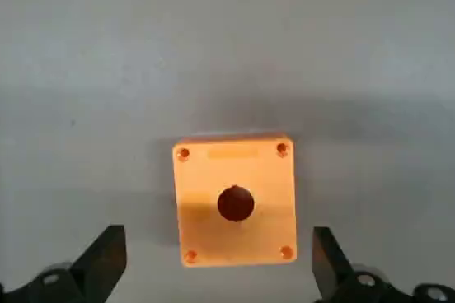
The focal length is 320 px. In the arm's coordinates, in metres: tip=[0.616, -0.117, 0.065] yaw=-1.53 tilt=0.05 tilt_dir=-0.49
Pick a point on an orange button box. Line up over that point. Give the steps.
Orange button box: pixel (235, 198)
Spot straight below the gripper: (223, 205)
Offset right in the image ≈ 0.007 m
Offset up in the image ≈ 0.002 m
Image right, in the arm's axes = (cos(yaw), sin(yaw)) = (cos(-1.53), sin(-1.53)) = (0.041, -0.999)
Image up, in the arm's axes = (-sin(yaw), cos(yaw)) = (0.999, 0.041)
Move = offset right · image right + offset up · image up = 0.007 · (0.041, -0.999) + 0.002 · (0.999, 0.041) = (0.002, -0.007) m
Target = tip + move = (0.616, -0.117) + (0.002, -0.007) = (0.618, -0.124) m
Distance to move = √(0.002² + (-0.007)²) = 0.007 m
Lined up before the move (within 0.02 m)? 0.007 < 0.02, so yes
